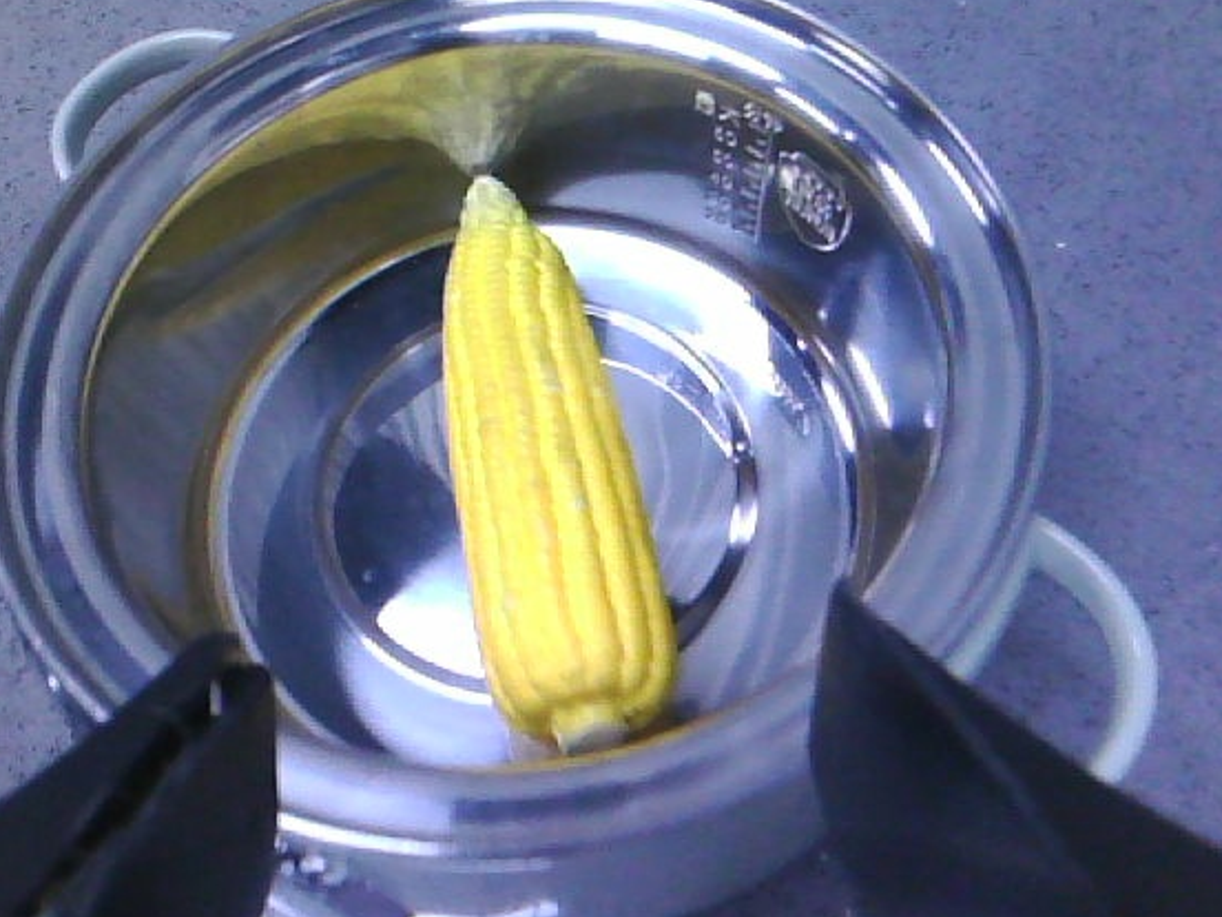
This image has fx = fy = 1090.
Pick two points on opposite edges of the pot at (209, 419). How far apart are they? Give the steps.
Real size ≈ 22.2 cm
Opposite edges: (17, 605), (1029, 280)
Size in pixels = √((1029 − 17)² + (605 − 280)²) = 1063 px
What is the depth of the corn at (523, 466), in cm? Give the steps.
Real size ≈ 4.6 cm
Opposite edges: (454, 481), (627, 444)
Size in pixels = √((627 − 454)² + (481 − 444)²) = 177 px
Depth = focal length × real size / size in pixels = 1090 × 4.6 / 177 = 28.3 cm
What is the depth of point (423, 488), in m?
0.348
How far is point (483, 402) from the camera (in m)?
0.285
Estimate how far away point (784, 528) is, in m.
0.306
